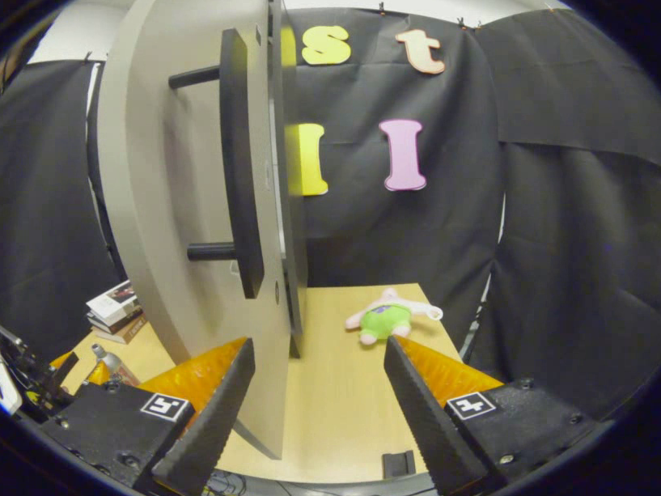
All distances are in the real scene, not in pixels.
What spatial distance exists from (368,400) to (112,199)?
1.756ft

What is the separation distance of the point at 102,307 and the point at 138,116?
0.862 m

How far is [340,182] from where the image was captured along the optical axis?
908 mm

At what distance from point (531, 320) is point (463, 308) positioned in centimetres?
35.7

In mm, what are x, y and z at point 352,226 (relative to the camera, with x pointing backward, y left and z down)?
(-954, -81, -91)

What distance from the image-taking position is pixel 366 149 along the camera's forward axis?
87.0 cm

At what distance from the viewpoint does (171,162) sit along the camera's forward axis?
9.7 centimetres

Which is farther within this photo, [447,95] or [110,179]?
[447,95]

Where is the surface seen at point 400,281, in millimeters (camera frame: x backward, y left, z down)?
(-1021, -286, 152)

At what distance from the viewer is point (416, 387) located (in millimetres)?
89

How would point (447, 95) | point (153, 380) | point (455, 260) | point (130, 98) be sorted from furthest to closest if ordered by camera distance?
1. point (455, 260)
2. point (447, 95)
3. point (153, 380)
4. point (130, 98)

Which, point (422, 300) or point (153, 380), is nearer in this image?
point (153, 380)

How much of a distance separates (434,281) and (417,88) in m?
0.872

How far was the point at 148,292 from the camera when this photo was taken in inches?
3.44

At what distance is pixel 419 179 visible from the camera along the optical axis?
0.876m

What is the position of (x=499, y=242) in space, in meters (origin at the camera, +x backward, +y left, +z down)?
(-0.899, -0.690, -0.022)

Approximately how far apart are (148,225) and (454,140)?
3.278 ft

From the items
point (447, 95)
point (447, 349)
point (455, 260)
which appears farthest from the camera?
point (455, 260)

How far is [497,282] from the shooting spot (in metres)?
0.914

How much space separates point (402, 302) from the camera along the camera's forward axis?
0.599m

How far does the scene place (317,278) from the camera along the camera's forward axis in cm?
101.8

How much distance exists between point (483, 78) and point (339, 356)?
1204 mm
